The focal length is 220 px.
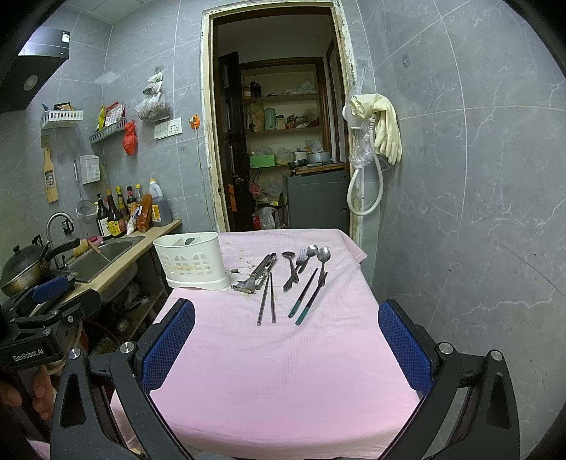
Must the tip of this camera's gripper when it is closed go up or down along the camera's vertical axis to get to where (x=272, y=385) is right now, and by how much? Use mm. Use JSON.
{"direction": "down", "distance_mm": 175}

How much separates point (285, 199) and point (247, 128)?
1.062m

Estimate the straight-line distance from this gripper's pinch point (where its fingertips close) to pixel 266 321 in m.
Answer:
0.294

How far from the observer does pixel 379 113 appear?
28.07 inches

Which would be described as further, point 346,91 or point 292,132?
point 292,132

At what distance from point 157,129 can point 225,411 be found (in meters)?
1.204

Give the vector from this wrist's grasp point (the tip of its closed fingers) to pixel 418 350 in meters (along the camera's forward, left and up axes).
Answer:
(-0.065, -0.050, -0.006)

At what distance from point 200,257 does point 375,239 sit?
93.2 cm

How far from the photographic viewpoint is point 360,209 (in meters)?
1.059

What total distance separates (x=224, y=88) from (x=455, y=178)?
182.5 centimetres

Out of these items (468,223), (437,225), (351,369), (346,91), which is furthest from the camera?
(346,91)

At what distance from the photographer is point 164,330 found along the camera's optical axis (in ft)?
0.253

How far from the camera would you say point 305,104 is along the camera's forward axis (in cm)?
200.3

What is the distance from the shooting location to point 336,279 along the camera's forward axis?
0.500 meters

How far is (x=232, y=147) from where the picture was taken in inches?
67.42

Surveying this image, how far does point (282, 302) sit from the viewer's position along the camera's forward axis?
448 mm

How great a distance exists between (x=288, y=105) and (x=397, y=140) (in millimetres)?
1731

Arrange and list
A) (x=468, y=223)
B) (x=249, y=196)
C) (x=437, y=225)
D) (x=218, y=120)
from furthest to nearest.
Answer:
(x=249, y=196), (x=218, y=120), (x=437, y=225), (x=468, y=223)

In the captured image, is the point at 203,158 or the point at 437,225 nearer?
the point at 437,225

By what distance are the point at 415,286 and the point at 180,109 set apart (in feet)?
4.354

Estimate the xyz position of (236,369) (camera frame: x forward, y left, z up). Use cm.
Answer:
(29.1, 7.5, -20.4)

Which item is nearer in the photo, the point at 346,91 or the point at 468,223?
the point at 468,223

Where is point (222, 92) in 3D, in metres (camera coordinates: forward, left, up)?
(1.483, 0.531, 1.242)

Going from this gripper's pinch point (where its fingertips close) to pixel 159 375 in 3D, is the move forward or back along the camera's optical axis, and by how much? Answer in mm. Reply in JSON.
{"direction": "back", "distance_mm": 66}

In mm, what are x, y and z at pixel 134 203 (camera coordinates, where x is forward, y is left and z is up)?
(1003, 844, 197)

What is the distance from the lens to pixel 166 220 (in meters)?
1.019

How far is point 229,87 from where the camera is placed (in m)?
1.504
